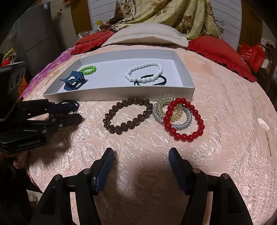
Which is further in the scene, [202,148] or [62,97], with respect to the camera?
[62,97]

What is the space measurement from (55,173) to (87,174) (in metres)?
0.095

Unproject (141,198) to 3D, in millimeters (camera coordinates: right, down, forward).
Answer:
(2, 80, 93)

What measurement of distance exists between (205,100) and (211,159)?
11.2cm

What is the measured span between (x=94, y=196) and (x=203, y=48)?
0.590 m

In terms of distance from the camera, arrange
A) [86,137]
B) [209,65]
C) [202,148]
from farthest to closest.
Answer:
[209,65] → [86,137] → [202,148]

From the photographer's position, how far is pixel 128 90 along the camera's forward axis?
16.1cm

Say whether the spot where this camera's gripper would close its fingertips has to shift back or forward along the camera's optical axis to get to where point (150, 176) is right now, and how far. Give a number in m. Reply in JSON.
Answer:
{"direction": "back", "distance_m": 0.023}

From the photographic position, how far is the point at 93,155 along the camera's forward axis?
124 millimetres

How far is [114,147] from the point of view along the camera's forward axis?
13.1 centimetres

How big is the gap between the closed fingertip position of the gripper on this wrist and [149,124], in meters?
0.041

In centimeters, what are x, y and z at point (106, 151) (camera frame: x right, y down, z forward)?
(-3.5, 3.0, 10.8)

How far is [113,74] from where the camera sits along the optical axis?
237 millimetres

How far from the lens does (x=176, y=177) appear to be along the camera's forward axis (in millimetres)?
83

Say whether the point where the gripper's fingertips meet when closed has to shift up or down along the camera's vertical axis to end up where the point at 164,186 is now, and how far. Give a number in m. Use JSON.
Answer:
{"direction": "down", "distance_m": 0.032}

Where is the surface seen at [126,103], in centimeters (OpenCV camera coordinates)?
(-2.1, -3.1, 16.9)

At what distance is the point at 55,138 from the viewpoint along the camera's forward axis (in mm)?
141

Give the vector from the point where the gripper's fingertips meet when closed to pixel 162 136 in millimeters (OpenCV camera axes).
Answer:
(28, -19, 6)

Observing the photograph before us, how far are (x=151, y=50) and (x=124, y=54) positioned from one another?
8.5 centimetres

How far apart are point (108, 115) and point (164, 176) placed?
114 millimetres

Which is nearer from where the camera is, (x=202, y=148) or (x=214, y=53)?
(x=202, y=148)

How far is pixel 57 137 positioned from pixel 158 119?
6.65 inches

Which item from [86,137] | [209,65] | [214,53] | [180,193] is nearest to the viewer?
[180,193]

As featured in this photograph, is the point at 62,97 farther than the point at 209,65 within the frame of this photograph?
No

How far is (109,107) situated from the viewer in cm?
17.2

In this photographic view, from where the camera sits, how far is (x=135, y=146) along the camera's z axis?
0.424 ft

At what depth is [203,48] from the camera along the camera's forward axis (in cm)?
33.0
